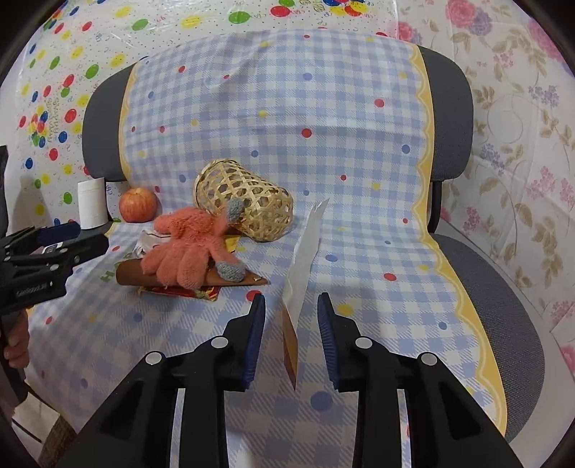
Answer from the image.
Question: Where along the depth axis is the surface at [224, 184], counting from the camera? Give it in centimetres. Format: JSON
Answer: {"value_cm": 26.2}

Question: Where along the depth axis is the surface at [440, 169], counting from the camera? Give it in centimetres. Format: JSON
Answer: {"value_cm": 29.3}

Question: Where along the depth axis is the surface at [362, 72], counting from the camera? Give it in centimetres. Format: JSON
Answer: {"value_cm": 25.7}

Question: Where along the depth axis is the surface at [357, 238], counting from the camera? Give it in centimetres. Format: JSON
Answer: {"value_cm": 30.4}

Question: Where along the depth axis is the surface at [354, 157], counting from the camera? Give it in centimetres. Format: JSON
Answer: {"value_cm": 31.5}

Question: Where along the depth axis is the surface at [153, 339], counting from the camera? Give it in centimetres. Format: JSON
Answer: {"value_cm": 14.4}

